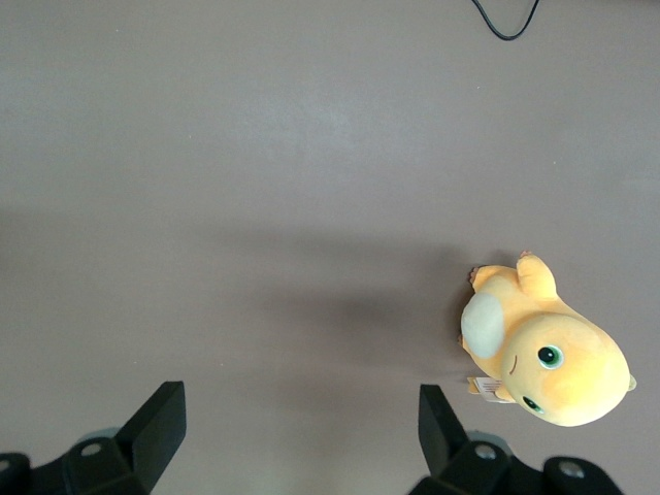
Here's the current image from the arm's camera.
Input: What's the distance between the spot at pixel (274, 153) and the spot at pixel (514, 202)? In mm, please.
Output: Looks like 333 mm.
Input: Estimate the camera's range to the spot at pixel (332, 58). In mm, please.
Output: The depth is 530 mm.
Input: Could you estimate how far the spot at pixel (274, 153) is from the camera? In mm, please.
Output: Approximately 550 mm.
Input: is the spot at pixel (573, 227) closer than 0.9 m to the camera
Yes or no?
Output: yes
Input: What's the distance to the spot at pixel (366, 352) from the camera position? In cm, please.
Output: Estimated at 61.2 cm.
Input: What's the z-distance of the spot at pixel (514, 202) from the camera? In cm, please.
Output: Looks like 56.3 cm.
